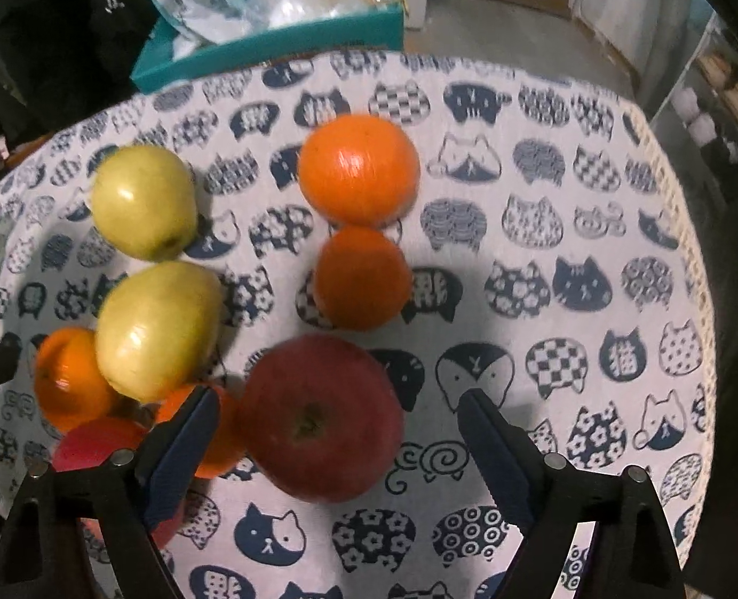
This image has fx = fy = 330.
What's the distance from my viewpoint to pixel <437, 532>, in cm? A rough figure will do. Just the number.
14
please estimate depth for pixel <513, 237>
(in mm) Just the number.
183
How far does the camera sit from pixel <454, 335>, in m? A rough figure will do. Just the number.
0.17
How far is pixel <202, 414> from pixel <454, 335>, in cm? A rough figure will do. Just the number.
13
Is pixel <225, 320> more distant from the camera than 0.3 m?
no
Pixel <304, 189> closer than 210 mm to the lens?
yes
